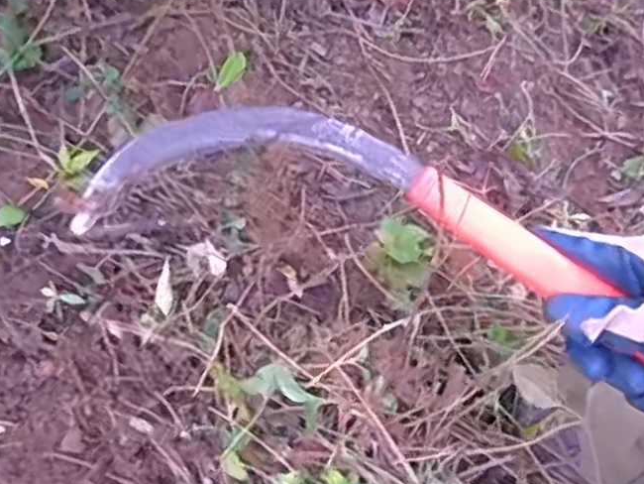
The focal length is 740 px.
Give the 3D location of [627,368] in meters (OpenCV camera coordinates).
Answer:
(0.164, 0.067, 0.383)

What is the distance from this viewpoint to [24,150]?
1.678ft

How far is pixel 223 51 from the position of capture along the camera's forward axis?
53.7 centimetres

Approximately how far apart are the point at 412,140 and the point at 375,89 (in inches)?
1.87

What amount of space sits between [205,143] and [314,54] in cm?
16.5

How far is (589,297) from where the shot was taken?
0.386m

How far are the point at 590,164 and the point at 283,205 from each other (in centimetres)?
25.0

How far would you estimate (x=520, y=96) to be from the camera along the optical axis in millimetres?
562

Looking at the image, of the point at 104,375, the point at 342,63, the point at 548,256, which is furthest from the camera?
the point at 342,63

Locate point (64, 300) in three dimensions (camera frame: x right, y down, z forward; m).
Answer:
(-0.159, 0.036, 0.480)

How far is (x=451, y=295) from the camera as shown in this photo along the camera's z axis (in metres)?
0.511

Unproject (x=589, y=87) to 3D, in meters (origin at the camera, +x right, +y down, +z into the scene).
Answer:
(0.220, -0.127, 0.584)

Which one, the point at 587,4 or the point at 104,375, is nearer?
the point at 104,375

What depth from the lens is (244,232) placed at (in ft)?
1.644

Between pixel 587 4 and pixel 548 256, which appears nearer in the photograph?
pixel 548 256

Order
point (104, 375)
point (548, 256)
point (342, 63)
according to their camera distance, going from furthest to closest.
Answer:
1. point (342, 63)
2. point (104, 375)
3. point (548, 256)

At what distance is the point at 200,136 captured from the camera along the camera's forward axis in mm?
422

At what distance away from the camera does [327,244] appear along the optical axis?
0.513m

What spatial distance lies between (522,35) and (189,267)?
0.317 metres

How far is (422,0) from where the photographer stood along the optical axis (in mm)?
585

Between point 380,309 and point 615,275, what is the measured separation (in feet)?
0.578

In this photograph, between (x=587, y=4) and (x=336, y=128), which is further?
(x=587, y=4)

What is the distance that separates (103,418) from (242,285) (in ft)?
0.383
